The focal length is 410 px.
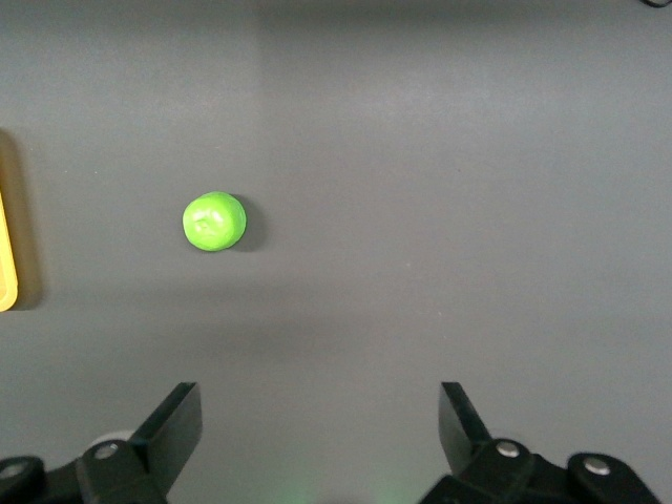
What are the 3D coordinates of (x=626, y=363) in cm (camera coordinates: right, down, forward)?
(42.3, 16.2, 59.2)

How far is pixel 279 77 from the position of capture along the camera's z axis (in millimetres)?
525

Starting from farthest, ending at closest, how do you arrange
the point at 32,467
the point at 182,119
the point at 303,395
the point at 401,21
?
1. the point at 303,395
2. the point at 182,119
3. the point at 401,21
4. the point at 32,467

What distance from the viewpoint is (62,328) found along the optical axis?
0.613m

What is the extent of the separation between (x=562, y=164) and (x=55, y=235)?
2.345 feet

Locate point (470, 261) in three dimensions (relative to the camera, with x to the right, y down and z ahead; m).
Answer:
(0.185, 0.012, 0.568)

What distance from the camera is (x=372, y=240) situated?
567 millimetres

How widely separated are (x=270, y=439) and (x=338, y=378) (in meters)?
0.154

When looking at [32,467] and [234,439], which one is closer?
[32,467]

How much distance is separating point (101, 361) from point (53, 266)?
0.528 ft

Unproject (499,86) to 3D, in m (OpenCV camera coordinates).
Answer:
(0.206, -0.214, 0.518)

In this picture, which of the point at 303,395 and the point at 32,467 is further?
the point at 303,395

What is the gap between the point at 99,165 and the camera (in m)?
0.558

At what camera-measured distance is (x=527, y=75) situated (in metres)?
0.514

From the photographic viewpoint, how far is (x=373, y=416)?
0.625m

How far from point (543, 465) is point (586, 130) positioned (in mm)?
544

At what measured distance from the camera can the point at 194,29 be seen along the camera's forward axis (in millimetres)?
517

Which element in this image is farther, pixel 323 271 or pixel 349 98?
pixel 323 271

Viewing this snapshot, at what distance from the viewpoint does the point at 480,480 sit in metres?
0.092

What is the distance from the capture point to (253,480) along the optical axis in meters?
0.658

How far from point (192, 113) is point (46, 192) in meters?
0.242

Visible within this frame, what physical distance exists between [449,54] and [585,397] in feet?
1.744

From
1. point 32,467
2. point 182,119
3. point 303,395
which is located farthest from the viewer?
point 303,395
